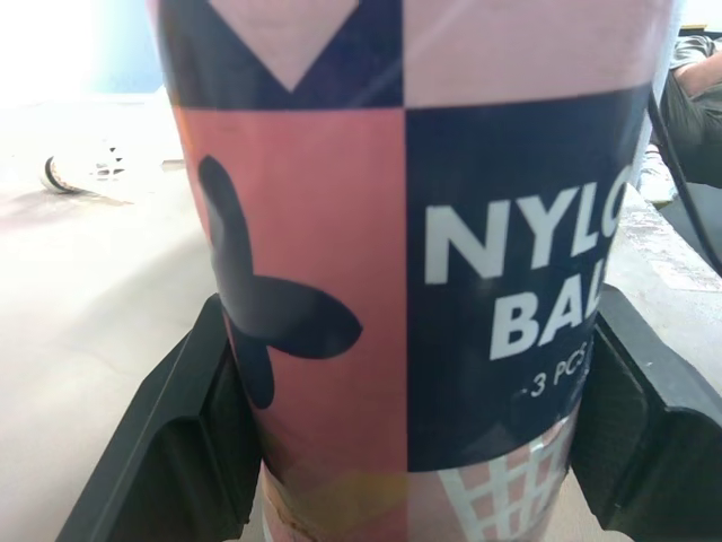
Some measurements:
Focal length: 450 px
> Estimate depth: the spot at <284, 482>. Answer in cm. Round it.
7
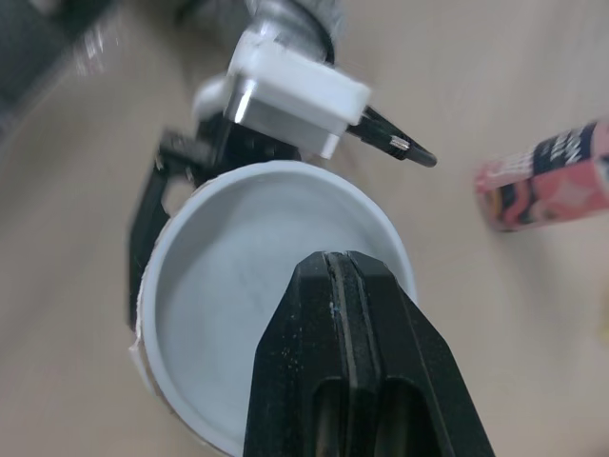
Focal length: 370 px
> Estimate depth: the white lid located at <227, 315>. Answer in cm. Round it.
10
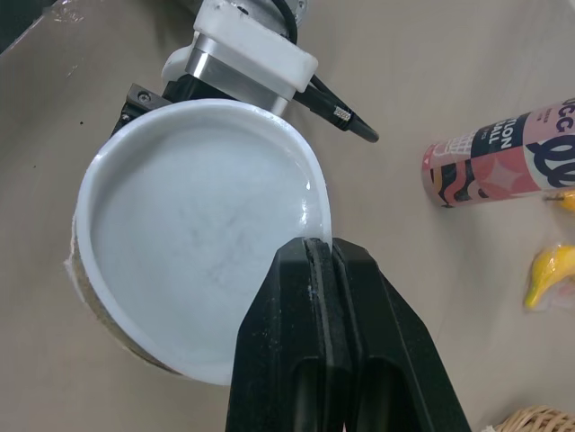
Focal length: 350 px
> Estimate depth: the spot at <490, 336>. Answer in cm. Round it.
36
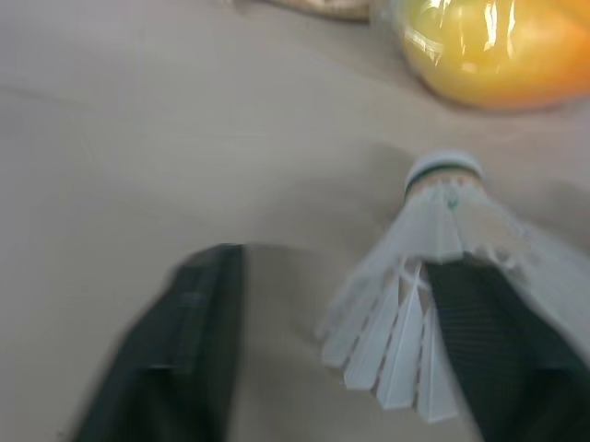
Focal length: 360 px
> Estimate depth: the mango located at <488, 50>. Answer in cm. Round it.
13
